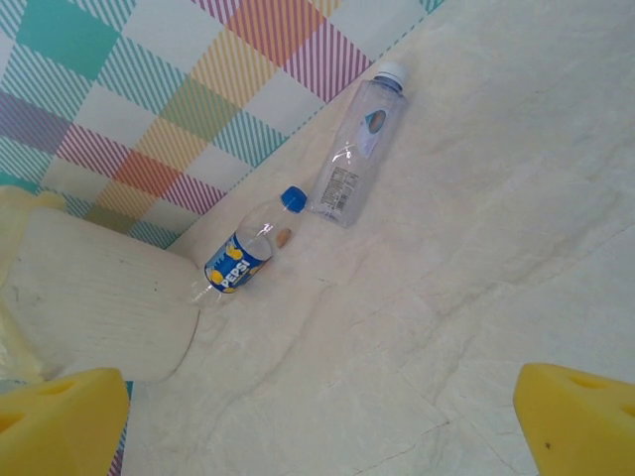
Prompt: is the bottle at (344, 180) left of the jaws
Response: no

Prompt: is the blue cap at (294, 198) left of the jaws
Response: yes

Prompt: is the white cap at (393, 71) left of the jaws
Response: no

Prompt: how much further does the gripper need to advance to be level with the blue cap at (294, 198)
Response: about 37.3 cm

Prompt: up or down in the cam view to aim at the white cap at (393, 71)
Response: up

